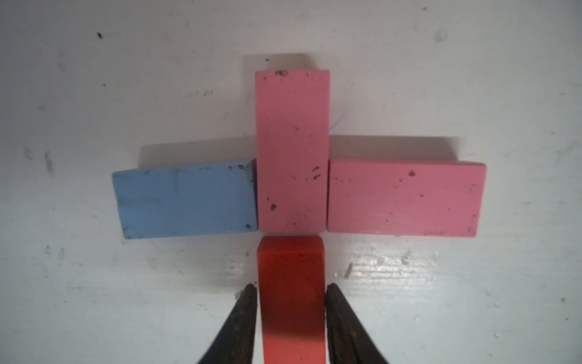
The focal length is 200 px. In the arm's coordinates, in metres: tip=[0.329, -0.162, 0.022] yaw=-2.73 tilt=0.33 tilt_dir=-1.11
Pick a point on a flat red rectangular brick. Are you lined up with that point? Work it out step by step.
Flat red rectangular brick: at (291, 262)
Going straight down, the gripper lands at: (289, 293)
Gap right in the image: about 0.001 m
Gap up in the image: about 0.019 m
Image right, in the arm's axes = (cos(yaw), sin(yaw)) = (cos(-2.73), sin(-2.73)) = (-0.916, -0.400)
Image up, in the arm's axes = (-sin(yaw), cos(yaw)) = (0.400, -0.916)
Move = gap right * image right + gap up * image up = 0.001 * (-0.916, -0.400) + 0.019 * (0.400, -0.916) = (0.007, -0.018) m
New position = tip + move = (0.329, -0.162) + (0.007, -0.018) = (0.336, -0.180) m
Distance to move = sqrt(0.007^2 + (-0.018)^2) = 0.019 m
Lined up (within 0.02 m)? 0.019 < 0.02, so yes
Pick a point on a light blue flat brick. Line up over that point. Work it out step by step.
Light blue flat brick: at (185, 200)
Going straight down, the gripper lands at: (289, 293)
Gap right in the image: about -0.043 m
Gap up in the image: about 0.043 m
Image right, in the arm's axes = (cos(yaw), sin(yaw)) = (cos(-2.73), sin(-2.73)) = (-0.916, -0.400)
Image up, in the arm's axes = (-sin(yaw), cos(yaw)) = (0.400, -0.916)
Move = gap right * image right + gap up * image up = -0.043 * (-0.916, -0.400) + 0.043 * (0.400, -0.916) = (0.057, -0.022) m
New position = tip + move = (0.329, -0.162) + (0.057, -0.022) = (0.386, -0.184) m
Distance to move = sqrt(0.057^2 + (-0.022)^2) = 0.061 m
Lined up to begin with (within 0.02 m)? 0.061 >= 0.02, so no
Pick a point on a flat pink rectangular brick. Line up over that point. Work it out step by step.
Flat pink rectangular brick: at (291, 148)
Going straight down, the gripper lands at: (289, 293)
Gap right in the image: about 0.001 m
Gap up in the image: about 0.063 m
Image right, in the arm's axes = (cos(yaw), sin(yaw)) = (cos(-2.73), sin(-2.73)) = (-0.916, -0.400)
Image up, in the arm's axes = (-sin(yaw), cos(yaw)) = (0.400, -0.916)
Move = gap right * image right + gap up * image up = 0.001 * (-0.916, -0.400) + 0.063 * (0.400, -0.916) = (0.024, -0.058) m
New position = tip + move = (0.329, -0.162) + (0.024, -0.058) = (0.353, -0.220) m
Distance to move = sqrt(0.024^2 + (-0.058)^2) = 0.063 m
Lined up to begin with (within 0.02 m)? 0.063 >= 0.02, so no
